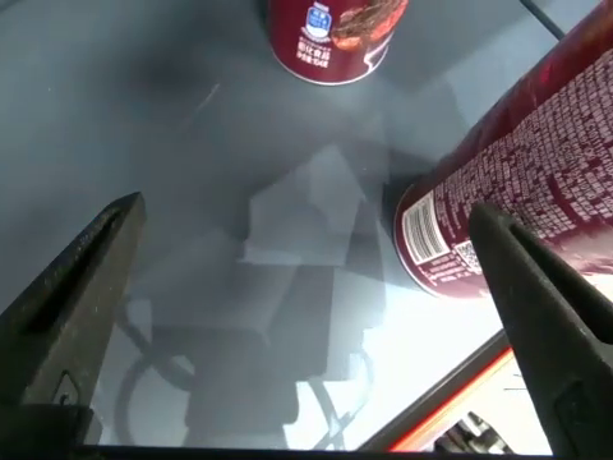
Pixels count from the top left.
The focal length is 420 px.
**Along the viewing direction, how far away is the barcode at x=423, y=234 (centimetres)? Round it.**
18

**Is the distance from the camera to the point at x=588, y=130 smaller than the distance from the camera to the point at x=340, y=53?**
Yes

**Which one is deeper in the image, the point at x=603, y=194 or the point at x=158, y=302?**
point at x=158, y=302

**Compute the depth of the point at x=609, y=216 in camera coordinates. [centimetres] Round it.**
10

